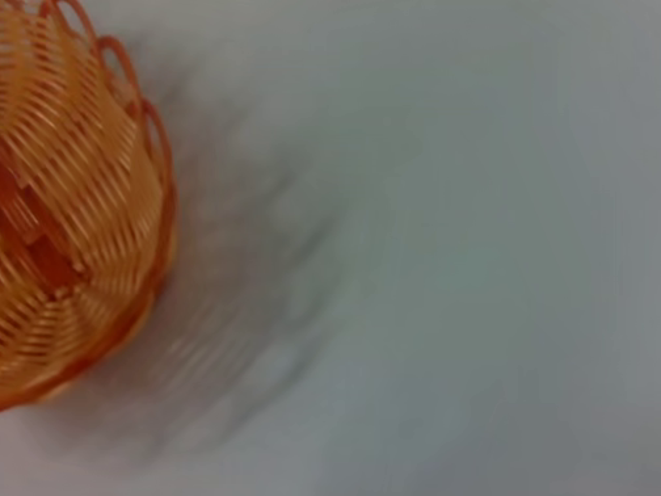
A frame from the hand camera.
### Depth of the surface at <601, 337> from the viewer? Report lengths in centimetres. Just the number.
22.1

### At what distance from the camera does the surface at <395, 129> appear? Report lengths in centimetres. Just the number.
26.8

### What's the range from the camera to the surface at <38, 238>? Report lengths in centimetres. Just the number.
27.3

### Between the surface at <286, 129> and the surface at <603, 201>, which is further from where the shot was taken?
surface at <286, 129>

### How far does the surface at <38, 238> sit from the surface at <395, 129>? Report lengths in centimetres. Just the number.
12.6

### Find the distance between the surface at <620, 252> and the camera. Report lengths in centimetres. Just the number.
23.1

